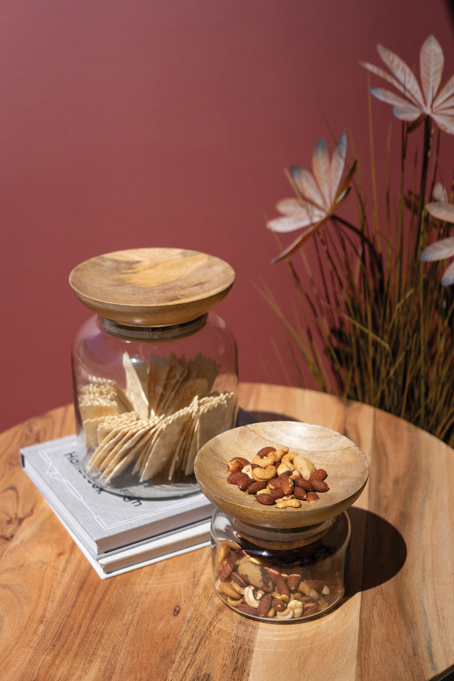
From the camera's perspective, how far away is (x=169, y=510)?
864mm

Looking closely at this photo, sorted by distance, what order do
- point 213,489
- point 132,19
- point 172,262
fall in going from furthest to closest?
point 132,19 → point 172,262 → point 213,489

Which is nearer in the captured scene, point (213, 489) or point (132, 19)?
point (213, 489)

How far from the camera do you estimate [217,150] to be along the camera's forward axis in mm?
1711

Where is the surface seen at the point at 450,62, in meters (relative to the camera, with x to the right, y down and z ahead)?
(0.58, -0.73, 1.56)

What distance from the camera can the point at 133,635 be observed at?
2.36 feet

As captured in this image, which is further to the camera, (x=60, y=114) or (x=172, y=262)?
(x=60, y=114)

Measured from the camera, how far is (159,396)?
871 mm

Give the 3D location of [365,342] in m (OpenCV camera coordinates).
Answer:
(0.35, 0.00, 1.51)

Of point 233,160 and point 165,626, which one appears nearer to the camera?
point 165,626

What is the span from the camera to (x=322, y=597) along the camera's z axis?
0.73 metres

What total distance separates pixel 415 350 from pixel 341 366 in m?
0.35

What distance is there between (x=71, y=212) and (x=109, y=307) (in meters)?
1.06

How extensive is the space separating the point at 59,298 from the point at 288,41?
0.99 metres

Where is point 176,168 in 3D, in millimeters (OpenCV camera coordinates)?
(-147, -498, 1731)

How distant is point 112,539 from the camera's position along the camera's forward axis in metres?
0.82

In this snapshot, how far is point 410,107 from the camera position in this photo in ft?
3.91

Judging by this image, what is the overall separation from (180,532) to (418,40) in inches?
54.9

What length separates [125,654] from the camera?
69cm

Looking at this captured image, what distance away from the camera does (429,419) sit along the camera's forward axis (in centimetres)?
148

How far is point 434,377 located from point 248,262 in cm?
68

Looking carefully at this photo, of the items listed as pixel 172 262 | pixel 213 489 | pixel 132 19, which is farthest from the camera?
pixel 132 19

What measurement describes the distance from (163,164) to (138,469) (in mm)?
1096
